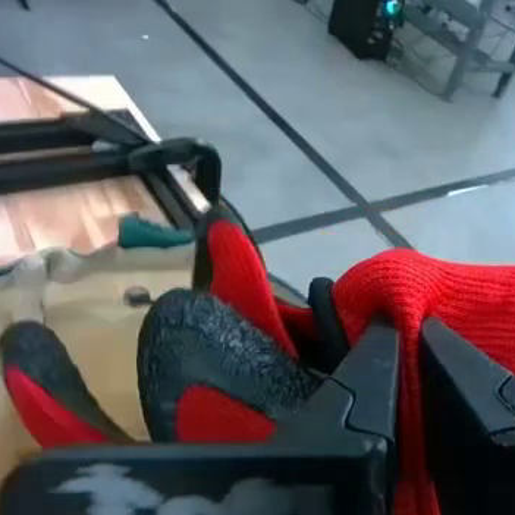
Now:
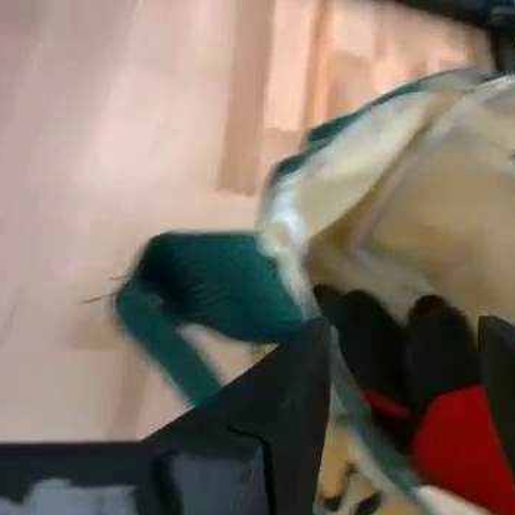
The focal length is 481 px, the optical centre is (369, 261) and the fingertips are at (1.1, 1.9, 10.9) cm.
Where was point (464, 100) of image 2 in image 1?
[15, 291]
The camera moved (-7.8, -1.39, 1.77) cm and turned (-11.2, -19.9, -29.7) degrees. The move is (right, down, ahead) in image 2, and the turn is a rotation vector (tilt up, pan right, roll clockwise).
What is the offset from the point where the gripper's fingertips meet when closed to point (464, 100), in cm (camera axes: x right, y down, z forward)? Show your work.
Same point in image 1: (15, 291)
Lens distortion: small
Without the rotation = (15, 291) rotated by (11.2, 19.9, 29.7) degrees = (262, 84)
Shift in x = 262 - 464 = -202 px
Pixels from centre = 262 - 369 = -107 px
Depth = (focal length * move right - pixels from centre * move ahead) / shift = (481 * (-7.8) - (-107) * 1.77) / (-202) = (-3751.8 - (-189.39)) / (-202) = -3562.41 / (-202) = 17.6 cm
Right of the camera = (x - centre x) * depth / focal length = (464 - 369) * 17.6 / 481 = 3.5 cm
Down from the camera = (y - centre y) * depth / focal length = (100 - 261) * 17.6 / 481 = -5.9 cm
Offset = (right, down, depth) - fingertips = (3.5, -5.9, 17.6) - (1.1, 1.9, 10.9) = (2.4, -7.8, 6.7) cm
Would the fingertips close on that exact spot? no
